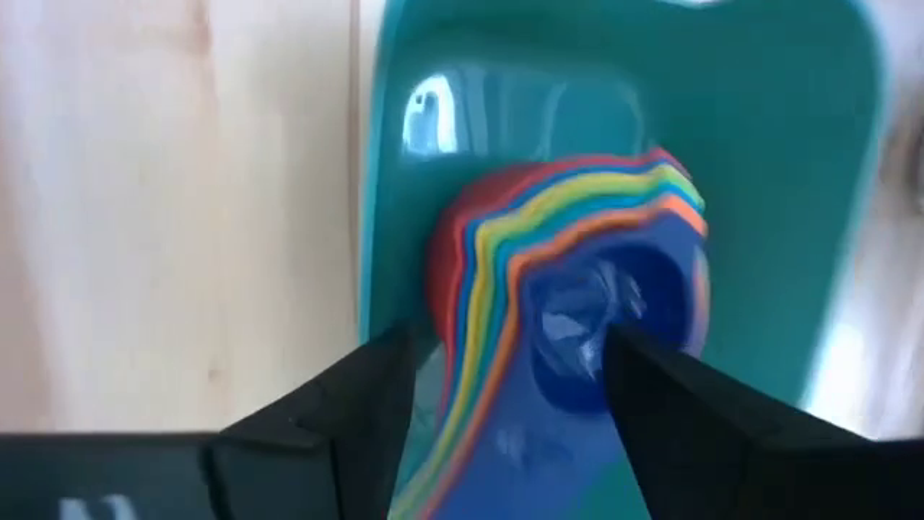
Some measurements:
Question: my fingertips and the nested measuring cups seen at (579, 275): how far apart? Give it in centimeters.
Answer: Roughly 2.2 cm.

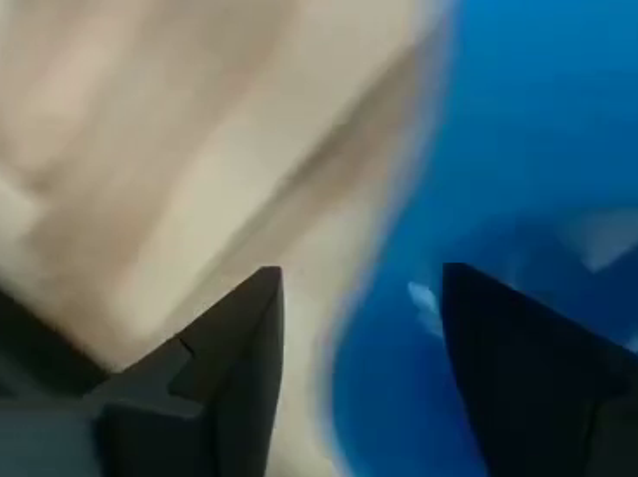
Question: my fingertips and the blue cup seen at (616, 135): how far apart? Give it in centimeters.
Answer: Roughly 6.2 cm.

